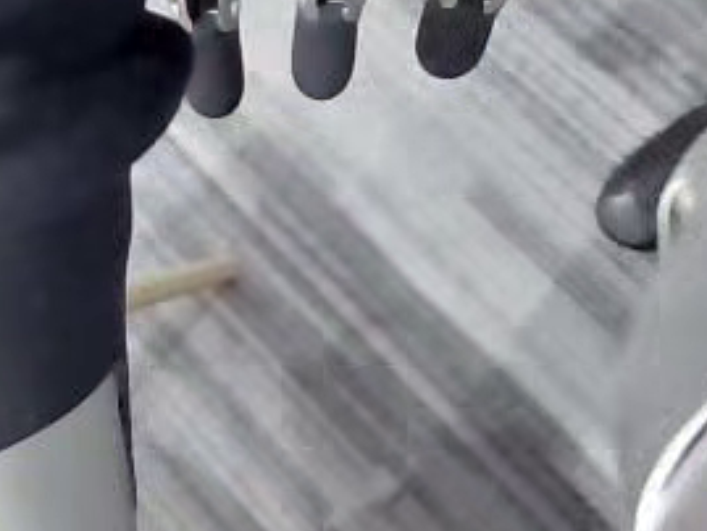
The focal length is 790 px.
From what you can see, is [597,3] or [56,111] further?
[597,3]

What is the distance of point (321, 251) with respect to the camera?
637mm

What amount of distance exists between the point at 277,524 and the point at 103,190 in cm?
65.5

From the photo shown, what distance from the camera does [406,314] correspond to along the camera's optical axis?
62.1cm

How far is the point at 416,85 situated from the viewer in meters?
0.597

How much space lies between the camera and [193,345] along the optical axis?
683 mm

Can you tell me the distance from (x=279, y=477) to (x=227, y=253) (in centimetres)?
18.7

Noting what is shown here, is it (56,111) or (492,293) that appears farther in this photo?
(492,293)

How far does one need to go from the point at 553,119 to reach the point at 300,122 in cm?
19.3

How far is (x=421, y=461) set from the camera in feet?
2.066

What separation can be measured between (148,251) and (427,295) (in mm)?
246

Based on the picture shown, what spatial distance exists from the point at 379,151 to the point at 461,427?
0.215m

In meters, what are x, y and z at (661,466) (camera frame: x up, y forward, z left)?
(-0.043, 0.182, -0.065)

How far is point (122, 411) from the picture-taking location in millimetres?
79

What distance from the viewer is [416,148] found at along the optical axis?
60.3cm

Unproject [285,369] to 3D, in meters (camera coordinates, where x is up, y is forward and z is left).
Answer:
(-0.084, 0.658, 0.058)

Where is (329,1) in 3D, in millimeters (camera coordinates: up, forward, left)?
(57, 168, 5)

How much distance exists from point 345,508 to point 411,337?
0.149 meters

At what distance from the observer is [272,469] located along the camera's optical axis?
2.203 ft

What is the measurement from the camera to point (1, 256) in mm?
54

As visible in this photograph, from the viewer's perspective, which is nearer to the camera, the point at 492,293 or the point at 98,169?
the point at 98,169
